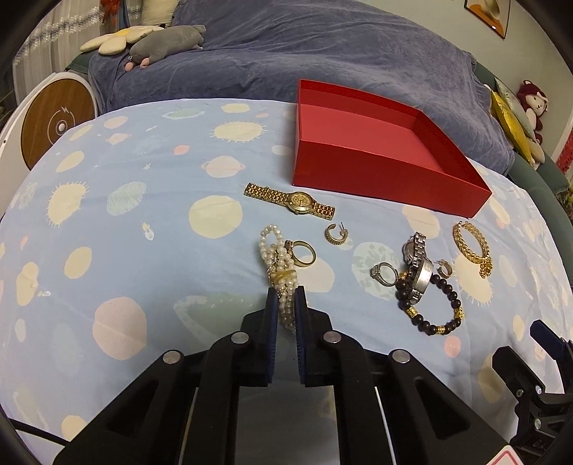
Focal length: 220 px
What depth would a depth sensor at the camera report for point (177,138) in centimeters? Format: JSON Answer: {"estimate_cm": 23.5}
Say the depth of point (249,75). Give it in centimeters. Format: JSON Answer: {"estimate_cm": 63.8}
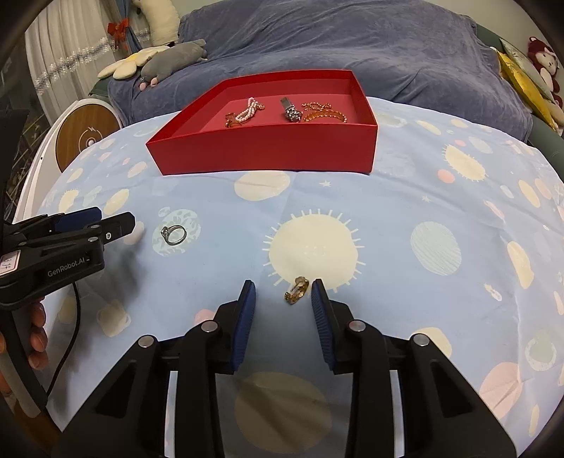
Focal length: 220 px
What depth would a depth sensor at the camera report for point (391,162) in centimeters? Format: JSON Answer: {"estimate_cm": 19.4}
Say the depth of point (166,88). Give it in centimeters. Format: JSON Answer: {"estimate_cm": 78.3}
